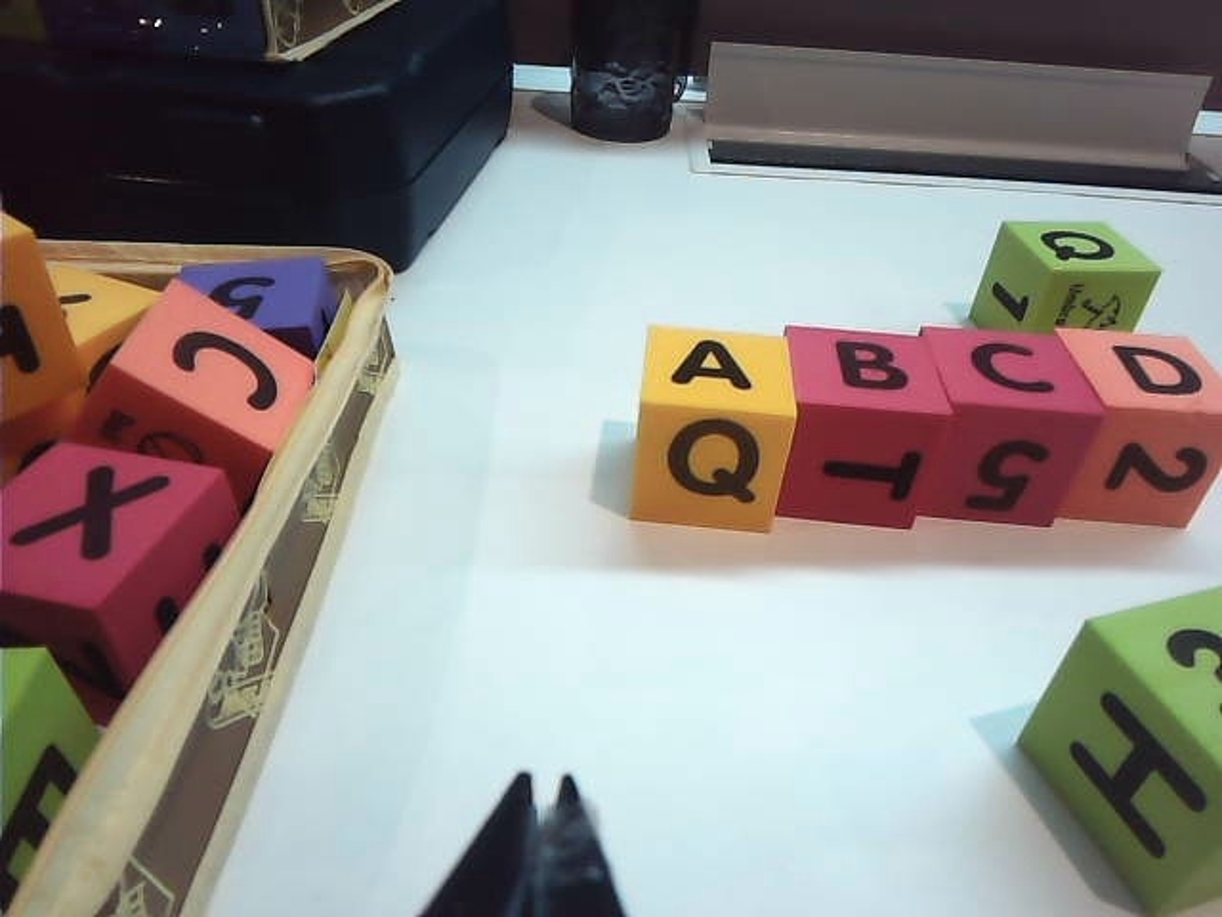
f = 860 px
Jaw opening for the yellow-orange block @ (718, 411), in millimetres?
Best guess: 49 mm.
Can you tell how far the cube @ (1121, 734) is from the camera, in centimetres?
Around 20.5 cm.
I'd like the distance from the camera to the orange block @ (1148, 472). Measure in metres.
The depth is 0.303 m.
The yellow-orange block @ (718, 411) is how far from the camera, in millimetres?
273 mm, roughly.
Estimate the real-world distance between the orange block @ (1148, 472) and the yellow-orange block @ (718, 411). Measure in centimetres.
Roughly 15.6 cm.
